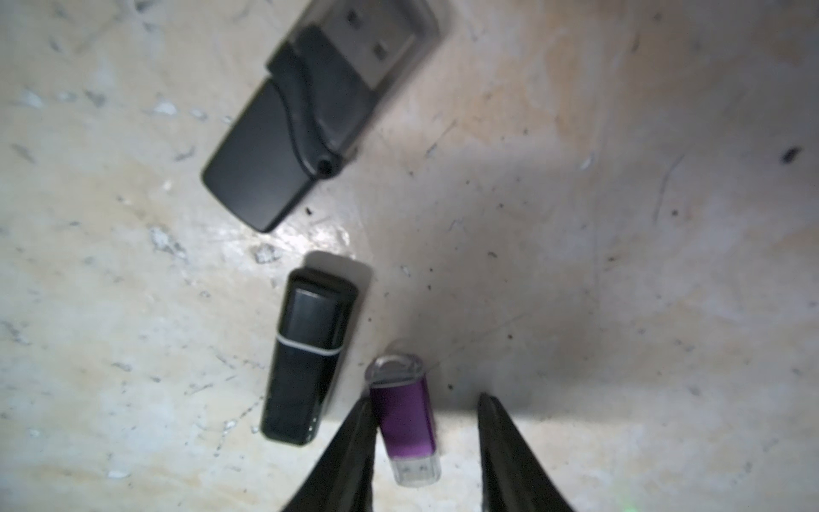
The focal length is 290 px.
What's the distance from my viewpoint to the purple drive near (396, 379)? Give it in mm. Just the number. 85
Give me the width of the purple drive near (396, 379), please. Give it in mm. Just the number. 17
